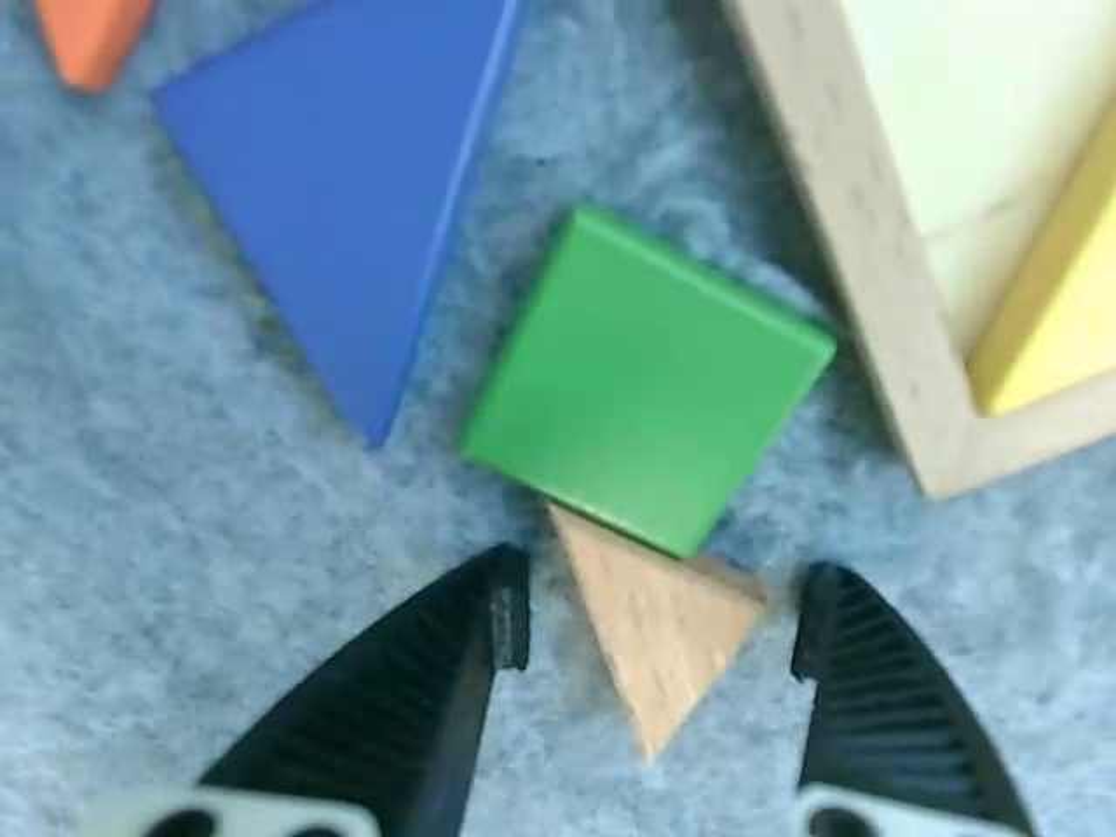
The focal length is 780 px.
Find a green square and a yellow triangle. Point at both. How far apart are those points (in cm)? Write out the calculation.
Green square: pixel (646, 382), depth: about 9.4 cm
Yellow triangle: pixel (672, 619), depth: about 10.9 cm
Difference across the image: about 3.2 cm
Depth difference = 10.9 - 9.4 = 1.5 cm
Distance = sqrt(difference across the image^2 + depth difference^2) = sqrt(3.2^2 + 1.5^2) = 3.5 cm
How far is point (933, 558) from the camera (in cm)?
11.5
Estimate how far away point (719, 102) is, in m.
0.09
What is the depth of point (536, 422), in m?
0.10
